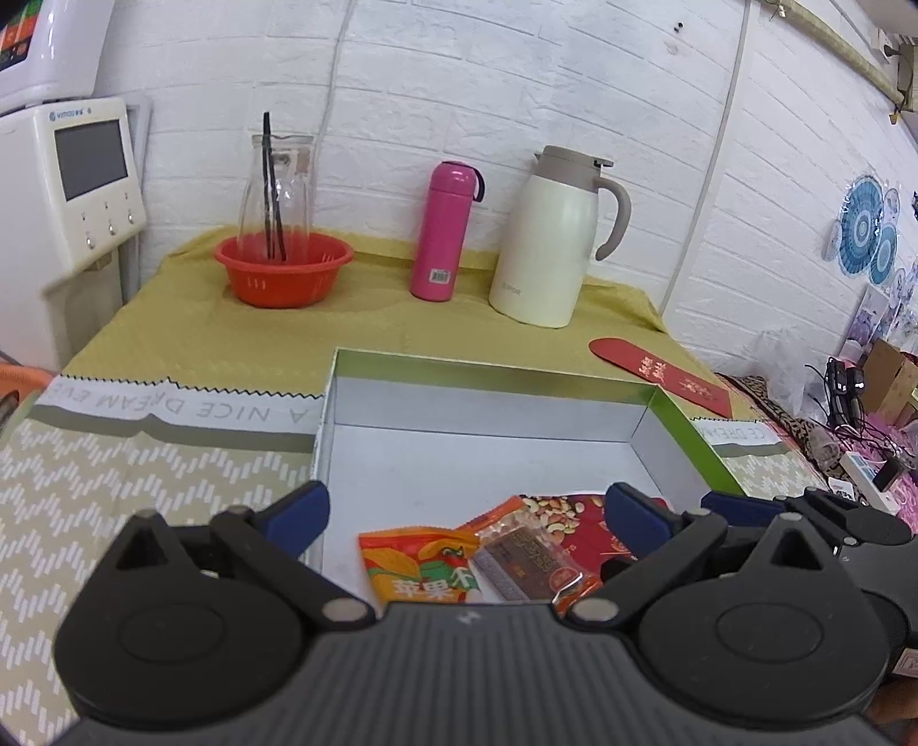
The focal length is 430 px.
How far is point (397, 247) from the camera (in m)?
0.61
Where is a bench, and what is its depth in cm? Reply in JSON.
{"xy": [172, 345], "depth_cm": 35.3}
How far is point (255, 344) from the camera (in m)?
0.39
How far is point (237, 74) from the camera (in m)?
0.42
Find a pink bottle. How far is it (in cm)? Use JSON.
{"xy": [445, 230], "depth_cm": 55.1}
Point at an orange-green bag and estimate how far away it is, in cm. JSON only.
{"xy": [419, 574], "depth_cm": 21.3}
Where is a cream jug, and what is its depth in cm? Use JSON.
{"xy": [545, 241], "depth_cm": 55.3}
